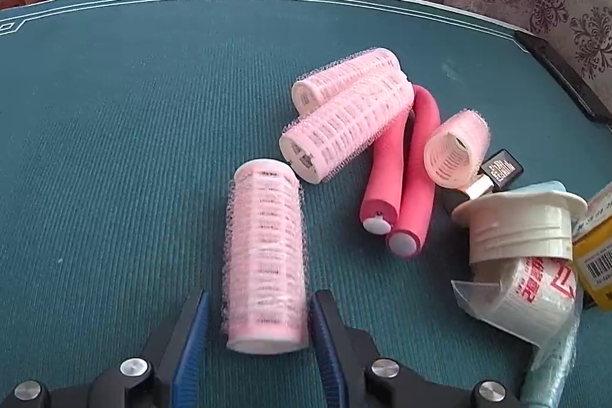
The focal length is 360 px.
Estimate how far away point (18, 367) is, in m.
0.11
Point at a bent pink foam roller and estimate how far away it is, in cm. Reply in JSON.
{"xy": [395, 176], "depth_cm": 14.7}
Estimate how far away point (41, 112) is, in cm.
19.1
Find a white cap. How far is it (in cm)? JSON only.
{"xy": [520, 230], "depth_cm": 11.1}
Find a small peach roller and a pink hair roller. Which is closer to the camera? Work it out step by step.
Small peach roller: at (457, 147), depth ≈ 14.5 cm
Pink hair roller: at (265, 258), depth ≈ 11.7 cm
Depths: 11.7 < 14.5
Answer: pink hair roller
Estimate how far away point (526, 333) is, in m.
0.11
